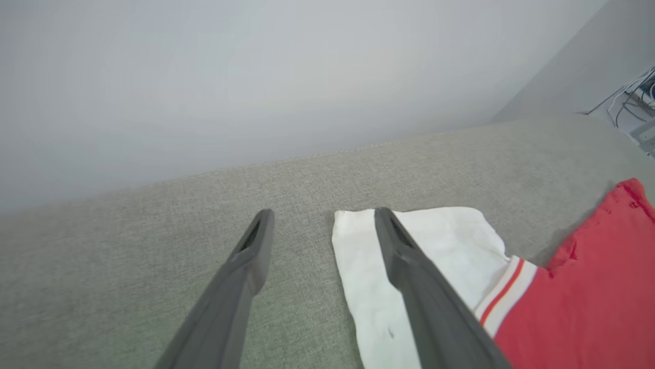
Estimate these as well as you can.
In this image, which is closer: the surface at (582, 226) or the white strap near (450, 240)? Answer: The white strap near (450, 240).
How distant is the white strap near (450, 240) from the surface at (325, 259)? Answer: 124 mm.
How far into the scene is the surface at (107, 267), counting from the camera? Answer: 181 mm.
